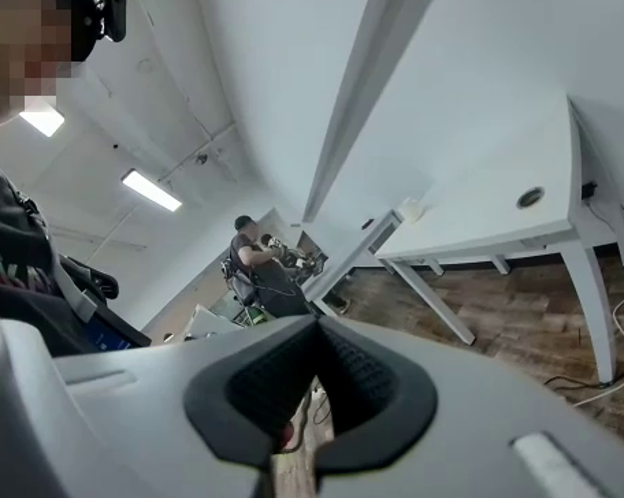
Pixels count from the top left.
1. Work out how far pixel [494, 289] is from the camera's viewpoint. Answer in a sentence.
It's roughly 100 centimetres from the lens.
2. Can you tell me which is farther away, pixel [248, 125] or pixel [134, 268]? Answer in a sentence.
That would be pixel [134, 268].
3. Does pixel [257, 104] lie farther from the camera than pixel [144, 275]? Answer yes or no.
No
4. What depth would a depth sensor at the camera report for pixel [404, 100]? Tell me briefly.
Estimated at 76 centimetres.
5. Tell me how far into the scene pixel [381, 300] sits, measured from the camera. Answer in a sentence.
The camera is 226 centimetres from pixel [381, 300].
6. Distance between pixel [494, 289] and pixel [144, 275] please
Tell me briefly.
528 centimetres or so.
